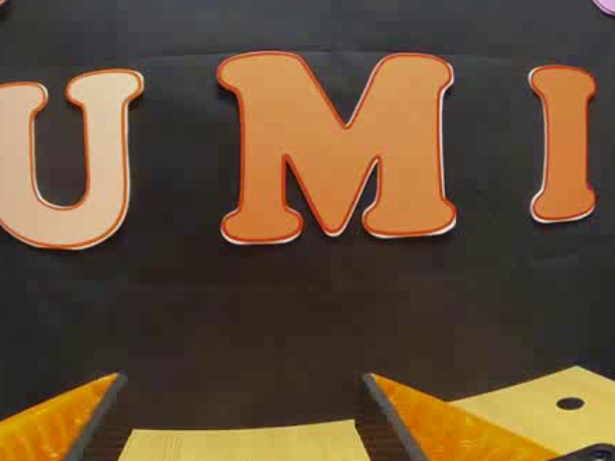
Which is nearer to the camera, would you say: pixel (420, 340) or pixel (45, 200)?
Pixel (45, 200)

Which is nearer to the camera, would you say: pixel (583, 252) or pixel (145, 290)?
Pixel (145, 290)

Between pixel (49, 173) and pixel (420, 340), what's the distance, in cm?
68.6 cm

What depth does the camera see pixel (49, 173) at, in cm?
61.2 cm

